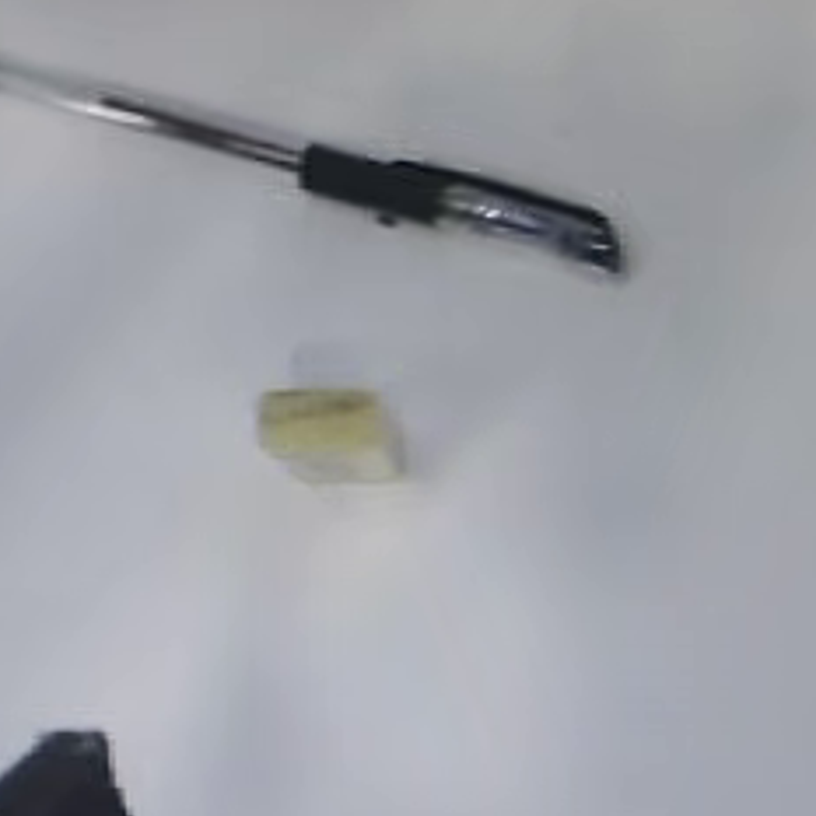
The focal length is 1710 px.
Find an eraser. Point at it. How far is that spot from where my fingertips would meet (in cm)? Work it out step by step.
Where the fingertips would meet: pixel (581, 773), depth ≈ 12.1 cm
Eraser: pixel (330, 432), depth ≈ 31.9 cm
Forward = object depth − fingertip depth = 31.9 − 12.1 = 19.8 cm
Right of the fingertips ≈ -4.8 cm
Down from the fingertips ≈ -2.2 cm
Straight-line distance = √(forward² + right² + down²) = √(19.8² + (-4.8)² + (-2.2)²) = 20.5 cm
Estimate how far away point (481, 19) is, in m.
0.372
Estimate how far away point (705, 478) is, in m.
0.346
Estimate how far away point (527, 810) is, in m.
0.333
